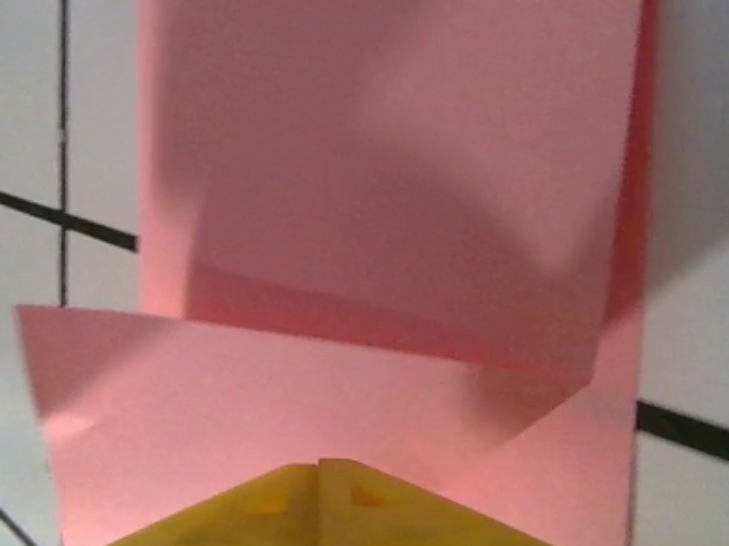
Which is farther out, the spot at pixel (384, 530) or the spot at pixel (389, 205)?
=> the spot at pixel (389, 205)
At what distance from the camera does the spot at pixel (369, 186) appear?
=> 11.2 cm
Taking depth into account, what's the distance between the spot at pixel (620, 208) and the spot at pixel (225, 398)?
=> 7.5 cm
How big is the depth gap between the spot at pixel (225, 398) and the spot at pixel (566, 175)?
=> 3.7 cm
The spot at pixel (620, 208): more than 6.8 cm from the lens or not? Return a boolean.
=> true
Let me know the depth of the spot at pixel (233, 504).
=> 7.9 cm
